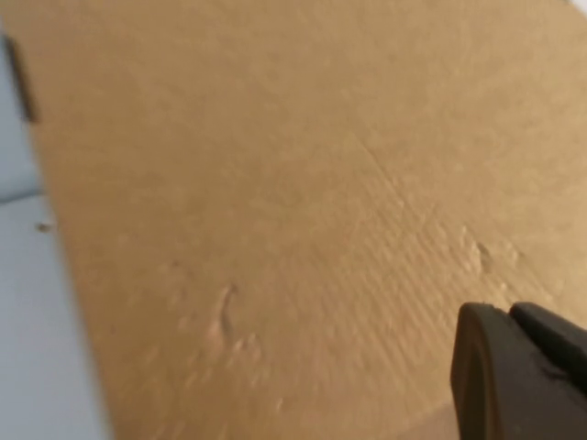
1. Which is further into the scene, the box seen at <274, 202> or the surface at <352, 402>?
the box seen at <274, 202>
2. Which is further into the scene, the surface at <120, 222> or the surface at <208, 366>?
the surface at <120, 222>
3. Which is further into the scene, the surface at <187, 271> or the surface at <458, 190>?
the surface at <458, 190>
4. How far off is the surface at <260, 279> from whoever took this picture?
roughly 0.176 m
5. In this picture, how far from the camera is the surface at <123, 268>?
roughly 0.174 m
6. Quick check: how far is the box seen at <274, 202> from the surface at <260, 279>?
roughly 0.031 m
